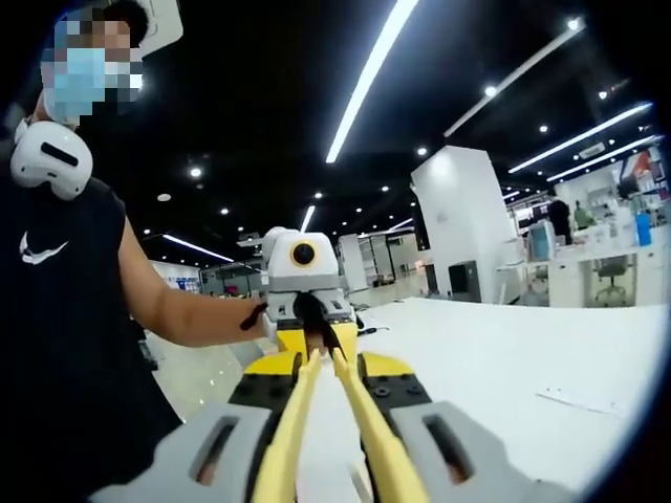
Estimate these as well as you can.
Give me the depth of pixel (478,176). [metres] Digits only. 2.592
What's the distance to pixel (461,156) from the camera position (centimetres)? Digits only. 258.7
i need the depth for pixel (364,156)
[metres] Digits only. 3.081
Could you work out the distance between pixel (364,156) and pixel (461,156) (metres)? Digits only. 1.504
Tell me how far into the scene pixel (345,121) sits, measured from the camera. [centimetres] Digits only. 190.1
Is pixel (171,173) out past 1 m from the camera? Yes
